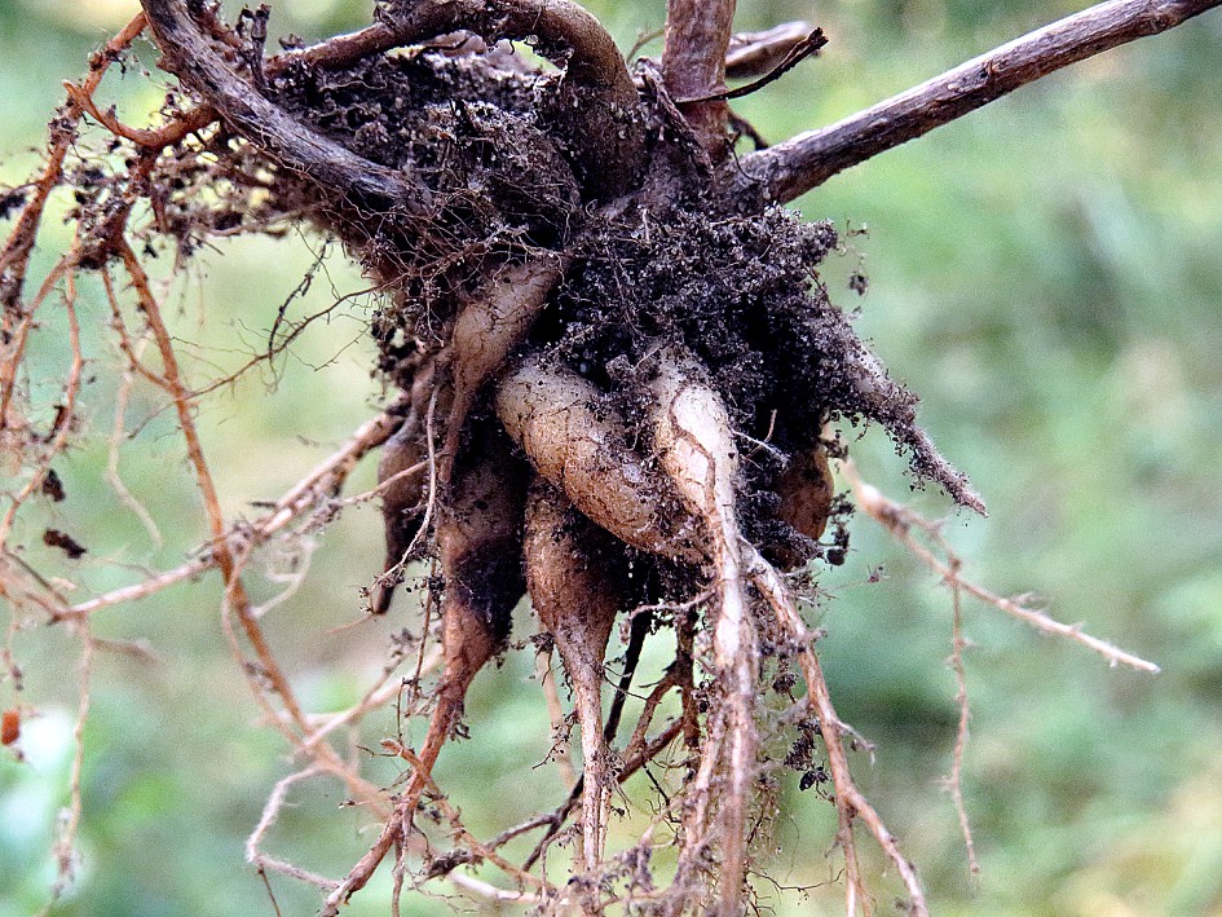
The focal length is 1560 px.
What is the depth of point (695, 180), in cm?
40.3
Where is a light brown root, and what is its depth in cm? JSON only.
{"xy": [735, 626], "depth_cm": 34.3}
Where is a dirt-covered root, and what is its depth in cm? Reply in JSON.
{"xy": [578, 630], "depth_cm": 39.2}
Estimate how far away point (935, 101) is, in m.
0.395
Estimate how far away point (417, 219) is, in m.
0.381
